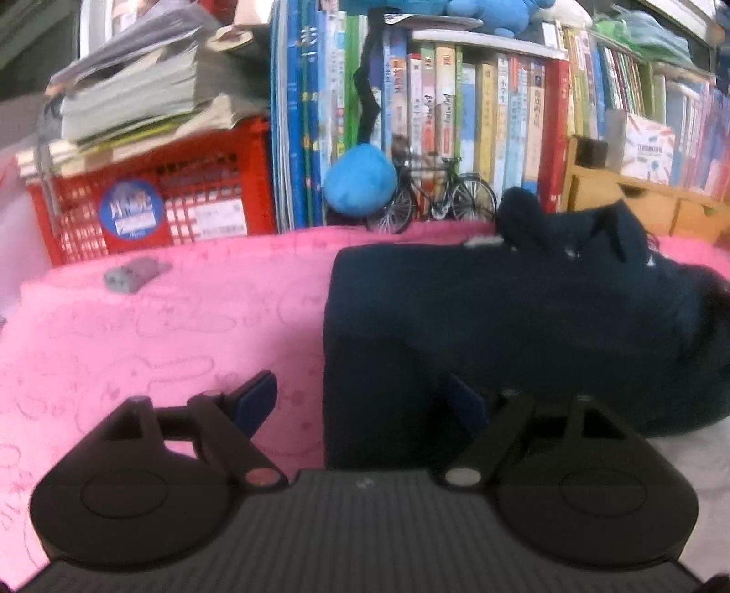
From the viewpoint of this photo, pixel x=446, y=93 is 13.2 in away.
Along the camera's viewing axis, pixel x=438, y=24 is 11.3 in out.
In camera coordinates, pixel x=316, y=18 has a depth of 10.1 in.
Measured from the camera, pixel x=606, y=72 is 12.8 in away.
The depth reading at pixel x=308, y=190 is 13.9 in.
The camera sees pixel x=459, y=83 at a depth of 13.0 in.
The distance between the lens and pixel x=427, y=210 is 14.9 in.
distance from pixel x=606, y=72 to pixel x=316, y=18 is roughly 16.2 in
